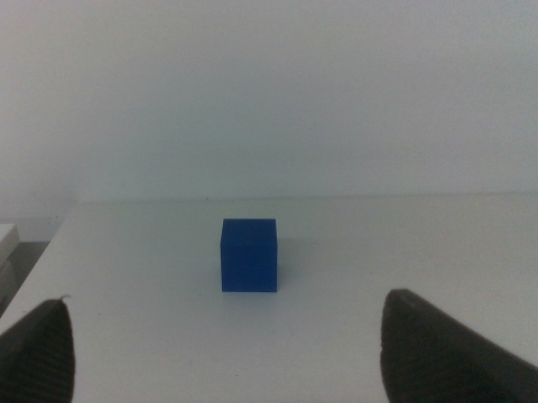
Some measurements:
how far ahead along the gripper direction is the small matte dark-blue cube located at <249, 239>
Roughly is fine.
roughly 30 centimeters
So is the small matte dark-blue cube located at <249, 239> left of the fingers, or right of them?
right
